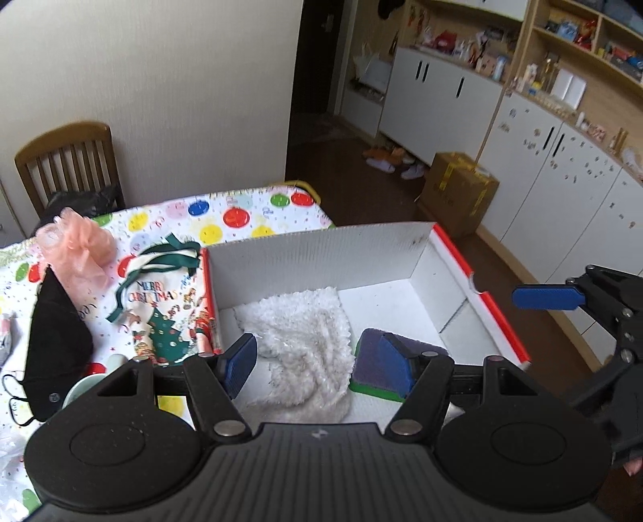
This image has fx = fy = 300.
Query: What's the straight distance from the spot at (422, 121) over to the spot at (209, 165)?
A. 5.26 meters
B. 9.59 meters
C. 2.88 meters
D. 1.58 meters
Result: D
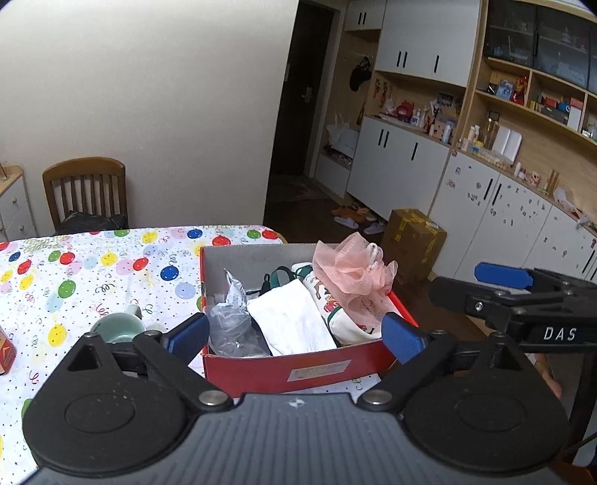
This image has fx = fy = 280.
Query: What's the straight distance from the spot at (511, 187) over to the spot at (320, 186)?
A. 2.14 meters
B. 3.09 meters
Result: A
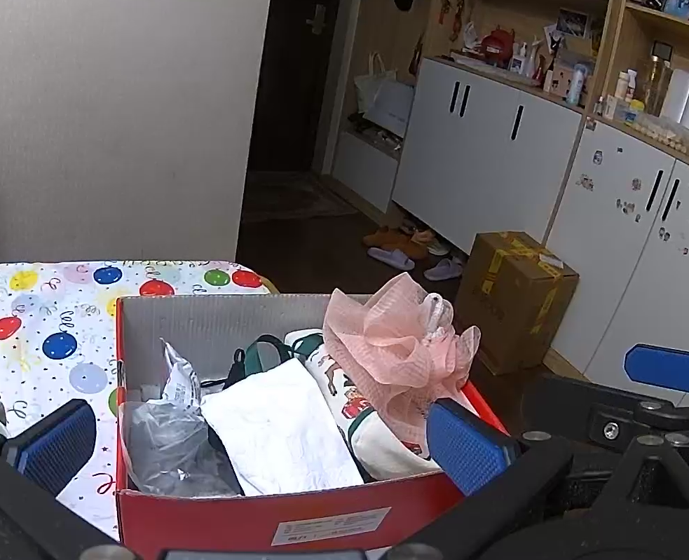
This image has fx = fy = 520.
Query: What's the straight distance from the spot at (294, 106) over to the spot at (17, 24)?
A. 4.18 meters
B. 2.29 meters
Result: B
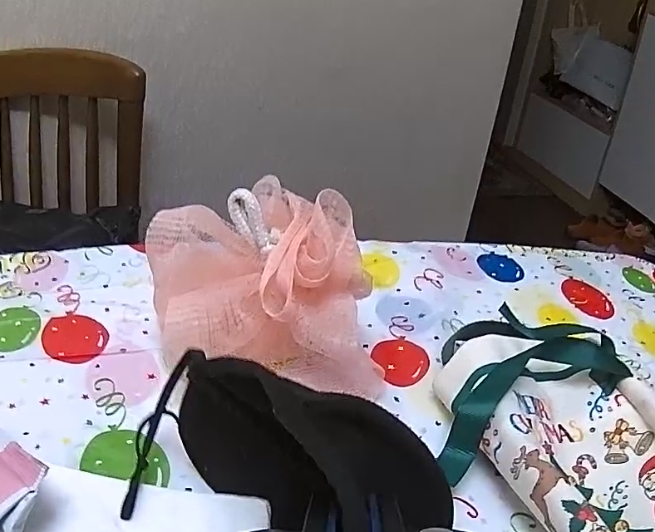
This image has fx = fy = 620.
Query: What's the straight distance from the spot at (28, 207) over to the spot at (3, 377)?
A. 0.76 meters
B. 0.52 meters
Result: A
